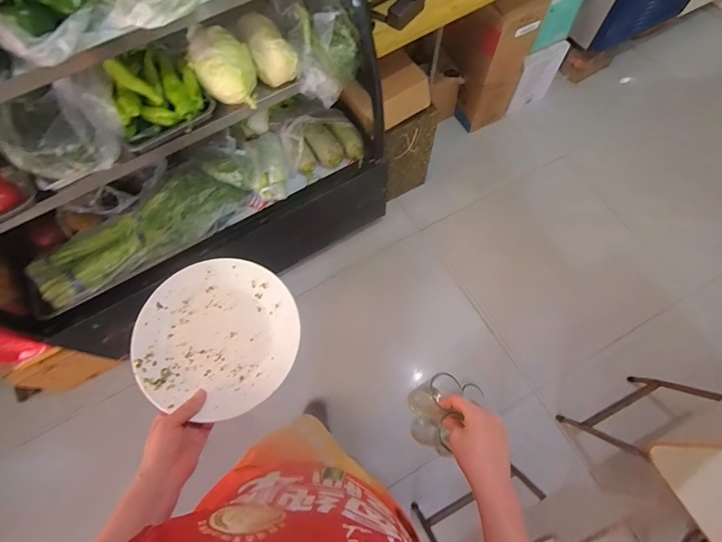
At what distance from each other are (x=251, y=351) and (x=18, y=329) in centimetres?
97.7

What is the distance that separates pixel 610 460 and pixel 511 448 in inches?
13.04

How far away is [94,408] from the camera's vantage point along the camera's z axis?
1.52m

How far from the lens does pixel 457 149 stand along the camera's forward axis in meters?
1.79

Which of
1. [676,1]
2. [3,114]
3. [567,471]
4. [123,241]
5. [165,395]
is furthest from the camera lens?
[676,1]

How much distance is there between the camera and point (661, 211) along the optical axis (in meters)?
1.79

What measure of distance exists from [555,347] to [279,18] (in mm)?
1534

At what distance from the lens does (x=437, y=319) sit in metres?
1.60

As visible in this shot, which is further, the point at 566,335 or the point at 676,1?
the point at 676,1

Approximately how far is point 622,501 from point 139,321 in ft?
5.37

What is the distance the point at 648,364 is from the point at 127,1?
1.91 metres

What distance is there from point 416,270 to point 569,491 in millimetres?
1013

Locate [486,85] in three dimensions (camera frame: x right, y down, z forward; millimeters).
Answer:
(543, -802, 1647)

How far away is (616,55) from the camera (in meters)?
1.97

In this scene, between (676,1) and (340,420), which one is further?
(676,1)

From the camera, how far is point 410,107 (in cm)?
127.7

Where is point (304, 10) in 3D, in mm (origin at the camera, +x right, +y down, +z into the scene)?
(-149, -683, 999)

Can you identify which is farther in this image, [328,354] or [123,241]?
[328,354]

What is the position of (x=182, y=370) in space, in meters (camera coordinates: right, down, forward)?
(-0.269, 0.150, 0.575)

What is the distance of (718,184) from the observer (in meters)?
1.92

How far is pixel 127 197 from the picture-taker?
1.20m

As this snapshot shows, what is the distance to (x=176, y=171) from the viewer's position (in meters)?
1.22

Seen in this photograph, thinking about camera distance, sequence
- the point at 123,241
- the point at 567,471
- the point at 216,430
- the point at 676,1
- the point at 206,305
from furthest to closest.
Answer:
the point at 676,1 → the point at 567,471 → the point at 216,430 → the point at 123,241 → the point at 206,305
